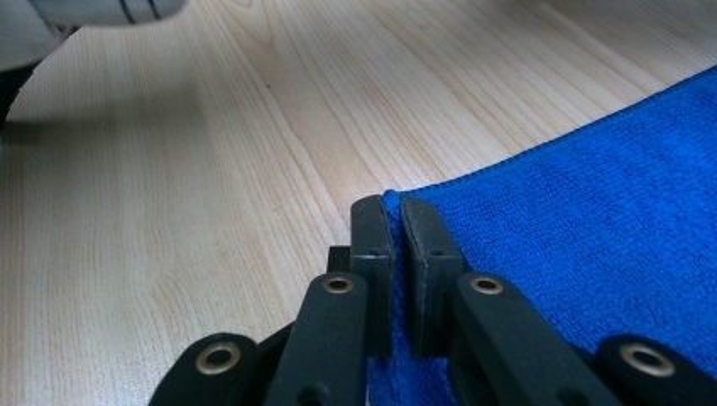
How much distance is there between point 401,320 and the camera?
0.277 ft

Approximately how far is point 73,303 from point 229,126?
0.085 m

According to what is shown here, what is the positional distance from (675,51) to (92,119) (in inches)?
10.19

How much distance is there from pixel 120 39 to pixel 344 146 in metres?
0.146

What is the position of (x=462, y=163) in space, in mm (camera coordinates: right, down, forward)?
(39, -15, 137)

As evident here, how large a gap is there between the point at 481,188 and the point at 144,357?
0.115 m

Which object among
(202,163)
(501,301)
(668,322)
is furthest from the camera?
(202,163)

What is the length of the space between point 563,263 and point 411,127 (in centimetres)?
7.7

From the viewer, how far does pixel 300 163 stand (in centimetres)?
14.3

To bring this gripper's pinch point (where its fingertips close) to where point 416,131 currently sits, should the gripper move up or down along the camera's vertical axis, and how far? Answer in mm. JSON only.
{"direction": "up", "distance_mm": 35}

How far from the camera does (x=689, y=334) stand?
85 millimetres

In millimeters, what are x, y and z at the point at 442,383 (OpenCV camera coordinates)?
(18, 39, 79)

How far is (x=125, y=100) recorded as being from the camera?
0.170m

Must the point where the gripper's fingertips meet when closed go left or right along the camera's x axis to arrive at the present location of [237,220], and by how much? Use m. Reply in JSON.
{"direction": "left", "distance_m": 0.052}

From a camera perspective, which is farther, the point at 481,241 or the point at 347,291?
the point at 481,241

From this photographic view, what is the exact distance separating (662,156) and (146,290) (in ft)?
0.560

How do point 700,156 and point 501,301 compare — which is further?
point 700,156

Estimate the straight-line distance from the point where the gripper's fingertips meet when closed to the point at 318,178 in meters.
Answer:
0.039

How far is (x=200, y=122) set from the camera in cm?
15.9

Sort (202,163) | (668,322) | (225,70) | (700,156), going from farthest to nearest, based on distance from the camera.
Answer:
(225,70) > (202,163) > (700,156) > (668,322)

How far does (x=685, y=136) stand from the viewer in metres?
0.118

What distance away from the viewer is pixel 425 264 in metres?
0.074

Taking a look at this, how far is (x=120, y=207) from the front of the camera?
0.140 m

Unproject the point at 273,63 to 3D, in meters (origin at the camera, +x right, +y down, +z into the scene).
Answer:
(-0.040, -0.066, 0.175)

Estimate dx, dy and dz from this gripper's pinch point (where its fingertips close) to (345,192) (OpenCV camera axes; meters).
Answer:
(-0.013, -0.010, 0.023)

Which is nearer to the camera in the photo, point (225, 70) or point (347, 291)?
point (347, 291)

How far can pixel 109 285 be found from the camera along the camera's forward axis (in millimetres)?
124
